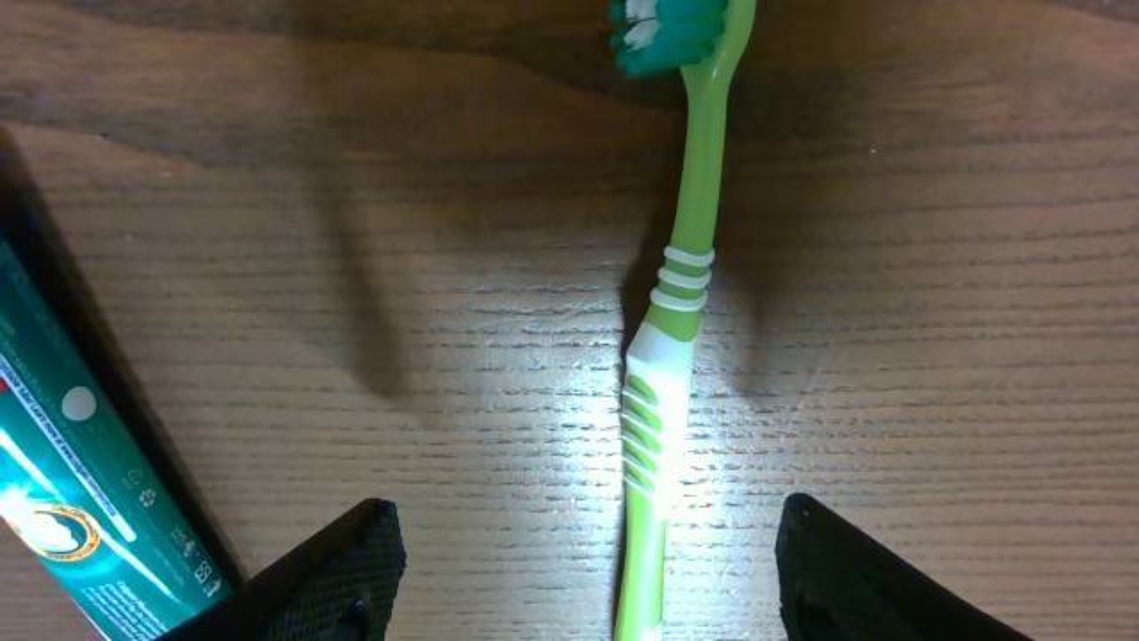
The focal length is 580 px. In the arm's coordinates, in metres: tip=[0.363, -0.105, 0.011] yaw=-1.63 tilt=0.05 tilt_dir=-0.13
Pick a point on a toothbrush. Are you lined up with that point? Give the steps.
Toothbrush: pixel (668, 358)
Spot straight below the gripper: (568, 449)
Gap right in the image ≈ 0.017 m
Gap up in the image ≈ 0.023 m
Image right, in the arm's axes = (cos(yaw), sin(yaw)) = (cos(-1.63), sin(-1.63)) = (-0.059, -0.998)
Image up, in the arm's axes = (-sin(yaw), cos(yaw)) = (0.998, -0.059)
Move = gap right × image right + gap up × image up = 0.017 × (-0.059, -0.998) + 0.023 × (0.998, -0.059) = (0.022, -0.018) m
New position = tip + move = (0.363, -0.105) + (0.022, -0.018) = (0.385, -0.123) m
Length of the move = √(0.022² + (-0.018)²) = 0.028 m
Lined up (within 0.02 m)? 0.028 ≥ 0.02, so no
